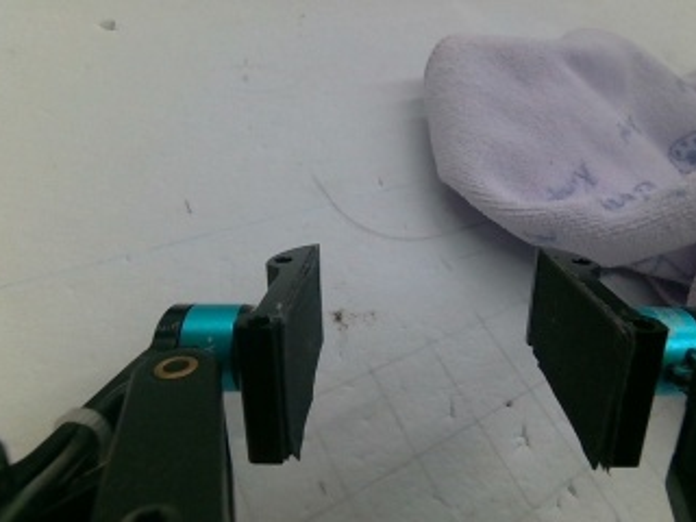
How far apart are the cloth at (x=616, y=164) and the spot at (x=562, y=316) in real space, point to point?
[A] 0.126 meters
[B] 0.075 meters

A

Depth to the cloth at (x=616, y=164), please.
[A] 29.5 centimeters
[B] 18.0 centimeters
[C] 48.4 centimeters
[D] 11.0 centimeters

B

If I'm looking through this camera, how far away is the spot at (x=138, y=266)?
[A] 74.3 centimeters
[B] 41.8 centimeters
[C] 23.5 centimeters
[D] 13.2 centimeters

D

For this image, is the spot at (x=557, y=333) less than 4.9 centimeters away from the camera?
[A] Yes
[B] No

B

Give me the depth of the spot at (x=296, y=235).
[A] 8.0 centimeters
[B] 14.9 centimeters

B

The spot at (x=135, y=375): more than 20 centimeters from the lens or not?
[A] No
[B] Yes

A

